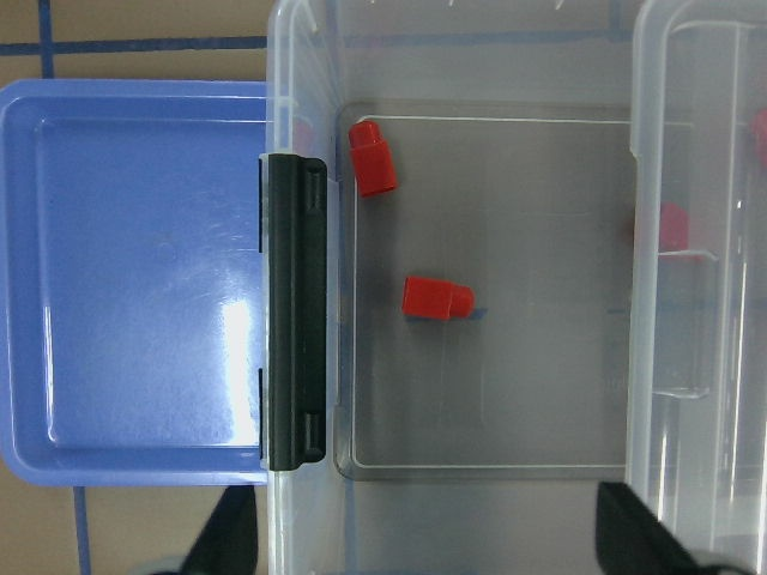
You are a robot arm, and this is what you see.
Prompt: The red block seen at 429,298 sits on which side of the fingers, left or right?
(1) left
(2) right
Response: 2

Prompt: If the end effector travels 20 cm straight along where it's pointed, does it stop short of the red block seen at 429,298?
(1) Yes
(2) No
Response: 1

